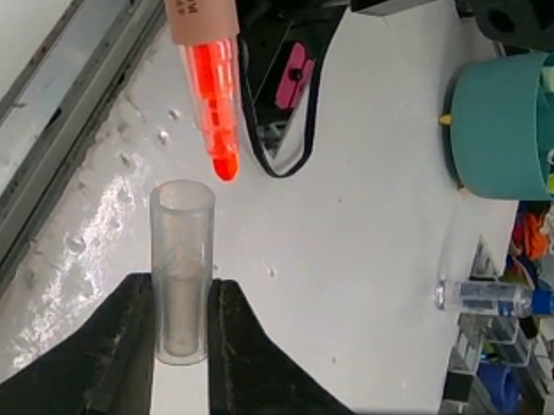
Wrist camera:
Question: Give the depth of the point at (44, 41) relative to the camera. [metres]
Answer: 0.324 m

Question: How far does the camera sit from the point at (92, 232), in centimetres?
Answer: 33.9 cm

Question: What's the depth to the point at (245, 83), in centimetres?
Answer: 42.8 cm

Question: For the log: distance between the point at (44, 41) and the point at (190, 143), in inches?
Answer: 4.2 in

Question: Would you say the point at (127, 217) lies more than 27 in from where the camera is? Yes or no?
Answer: no

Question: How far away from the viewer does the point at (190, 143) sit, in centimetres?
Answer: 40.0 cm

